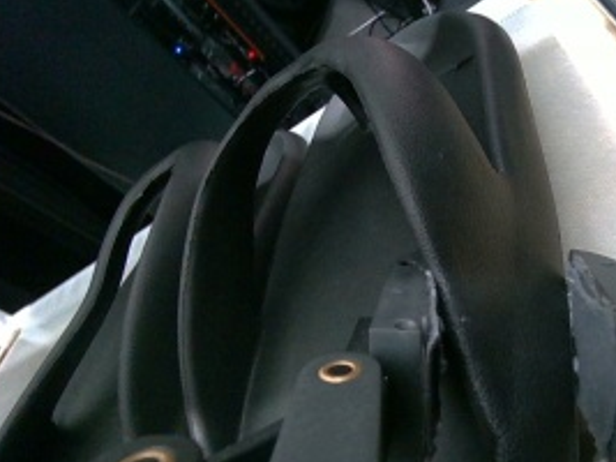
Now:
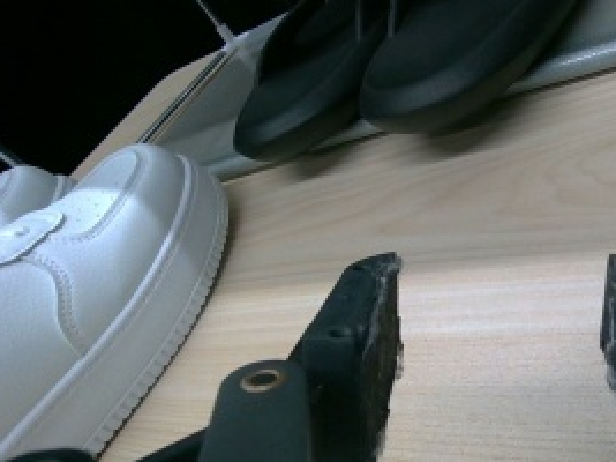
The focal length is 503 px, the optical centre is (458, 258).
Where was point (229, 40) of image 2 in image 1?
[3, 322]
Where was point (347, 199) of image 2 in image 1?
out of view
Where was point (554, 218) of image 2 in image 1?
out of view
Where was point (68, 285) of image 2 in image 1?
out of view
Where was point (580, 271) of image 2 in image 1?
out of view
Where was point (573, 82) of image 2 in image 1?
out of view
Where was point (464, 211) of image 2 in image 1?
out of view
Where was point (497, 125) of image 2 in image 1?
out of view
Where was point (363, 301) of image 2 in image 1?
on the gripper
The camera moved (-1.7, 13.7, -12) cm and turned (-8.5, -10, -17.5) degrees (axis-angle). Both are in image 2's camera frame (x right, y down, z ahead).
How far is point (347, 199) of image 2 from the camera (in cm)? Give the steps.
Same point in image 1: out of view, so can't triangulate
Depth by eye: about 24.6 cm
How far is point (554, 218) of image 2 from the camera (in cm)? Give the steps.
Same point in image 1: out of view, so can't triangulate
Depth by eye: about 17.4 cm
